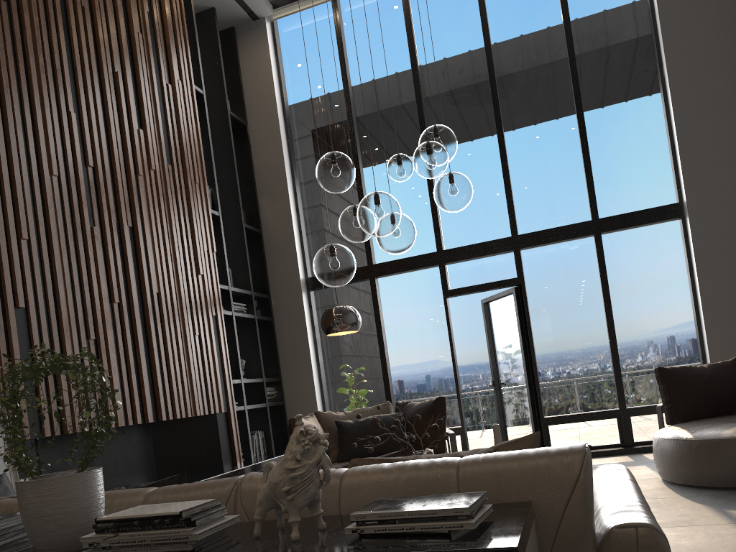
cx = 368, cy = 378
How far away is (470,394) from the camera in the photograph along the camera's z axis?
2488 cm

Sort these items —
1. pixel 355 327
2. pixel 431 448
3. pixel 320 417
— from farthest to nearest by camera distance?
pixel 320 417, pixel 431 448, pixel 355 327

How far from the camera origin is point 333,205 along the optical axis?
779cm

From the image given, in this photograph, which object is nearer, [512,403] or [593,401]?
[593,401]

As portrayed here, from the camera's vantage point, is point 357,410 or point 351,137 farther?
point 351,137

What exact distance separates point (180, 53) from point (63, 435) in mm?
3951

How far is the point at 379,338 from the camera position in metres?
7.54

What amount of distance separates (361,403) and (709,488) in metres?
4.14

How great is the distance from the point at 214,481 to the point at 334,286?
5.76 ft

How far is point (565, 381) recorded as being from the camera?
6.99 m

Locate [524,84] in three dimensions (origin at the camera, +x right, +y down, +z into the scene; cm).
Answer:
(175, -330, 705)

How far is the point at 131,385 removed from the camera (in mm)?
4894

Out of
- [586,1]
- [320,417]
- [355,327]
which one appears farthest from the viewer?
[586,1]

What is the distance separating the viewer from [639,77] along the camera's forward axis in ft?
21.9

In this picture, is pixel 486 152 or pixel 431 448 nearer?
pixel 431 448

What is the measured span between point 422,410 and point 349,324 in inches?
48.8

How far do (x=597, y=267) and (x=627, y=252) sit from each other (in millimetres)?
335

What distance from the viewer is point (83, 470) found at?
169cm

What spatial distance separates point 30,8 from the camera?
443 centimetres

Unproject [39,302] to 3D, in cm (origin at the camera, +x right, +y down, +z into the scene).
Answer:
(-217, -50, 414)

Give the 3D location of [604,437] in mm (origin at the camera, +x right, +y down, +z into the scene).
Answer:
(2579, 642, 6851)

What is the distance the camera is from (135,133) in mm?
5351

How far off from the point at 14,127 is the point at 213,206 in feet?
9.20
